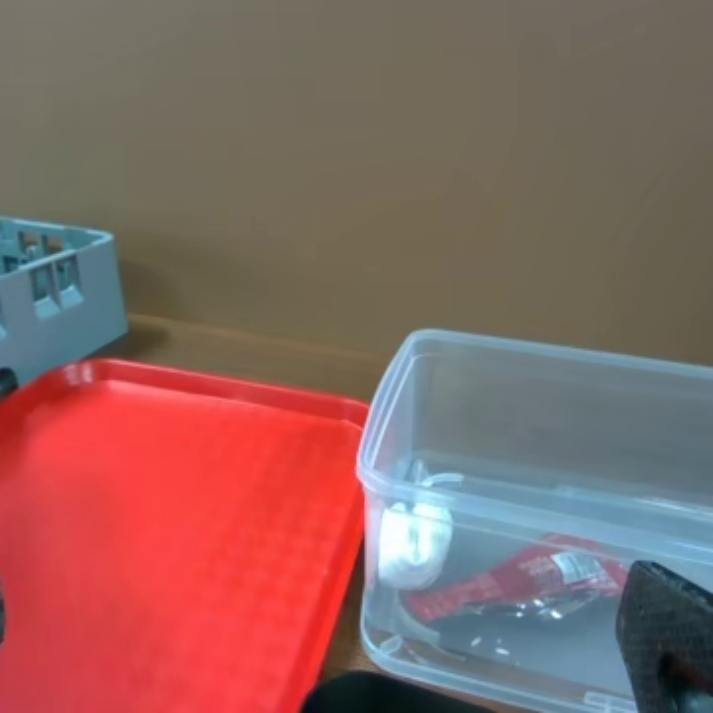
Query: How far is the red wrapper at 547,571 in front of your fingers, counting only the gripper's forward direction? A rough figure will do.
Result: 15 centimeters
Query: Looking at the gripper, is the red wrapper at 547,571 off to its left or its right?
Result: right
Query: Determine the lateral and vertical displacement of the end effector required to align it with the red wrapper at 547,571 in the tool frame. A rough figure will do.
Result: 11 centimeters right, 14 centimeters down
